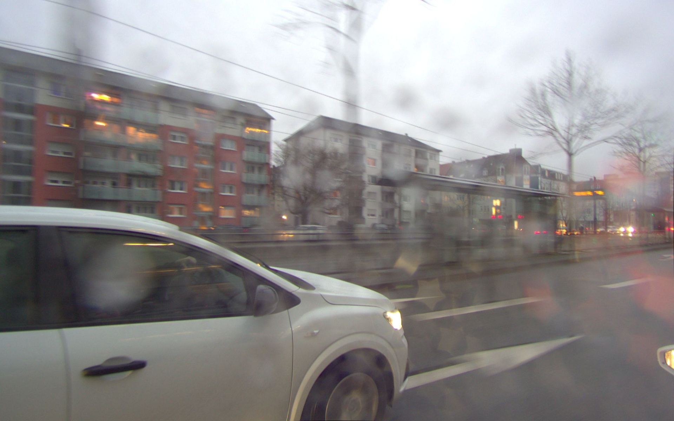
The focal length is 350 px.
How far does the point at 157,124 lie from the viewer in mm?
37050

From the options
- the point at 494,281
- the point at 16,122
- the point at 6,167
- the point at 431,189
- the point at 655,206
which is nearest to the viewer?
the point at 494,281

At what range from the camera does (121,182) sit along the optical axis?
3497 cm

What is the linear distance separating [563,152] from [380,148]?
40808 millimetres

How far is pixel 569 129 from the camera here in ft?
54.5

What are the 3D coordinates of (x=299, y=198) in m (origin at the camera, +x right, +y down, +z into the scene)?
(-5.40, -1.83, 46.39)

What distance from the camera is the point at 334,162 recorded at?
41033 millimetres

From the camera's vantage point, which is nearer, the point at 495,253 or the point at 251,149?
the point at 495,253

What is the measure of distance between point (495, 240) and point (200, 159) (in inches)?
1413

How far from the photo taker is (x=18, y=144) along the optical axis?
100 feet

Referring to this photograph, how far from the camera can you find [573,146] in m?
16.8

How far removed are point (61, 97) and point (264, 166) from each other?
4044 cm

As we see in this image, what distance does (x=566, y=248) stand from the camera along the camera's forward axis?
1516 centimetres

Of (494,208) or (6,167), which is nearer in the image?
(494,208)

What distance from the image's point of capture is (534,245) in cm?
1384

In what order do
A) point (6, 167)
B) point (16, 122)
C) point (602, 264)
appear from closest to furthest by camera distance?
point (602, 264) < point (6, 167) < point (16, 122)

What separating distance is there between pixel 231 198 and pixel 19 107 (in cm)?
2021

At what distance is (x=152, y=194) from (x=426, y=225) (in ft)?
111

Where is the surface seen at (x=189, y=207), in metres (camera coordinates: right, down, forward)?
(-16.87, -0.65, 38.89)

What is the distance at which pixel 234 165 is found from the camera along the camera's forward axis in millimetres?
42106

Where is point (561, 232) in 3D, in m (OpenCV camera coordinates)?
(9.52, 0.81, 14.86)

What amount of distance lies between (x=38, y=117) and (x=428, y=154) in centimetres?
5582

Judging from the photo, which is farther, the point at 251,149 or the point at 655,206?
the point at 251,149
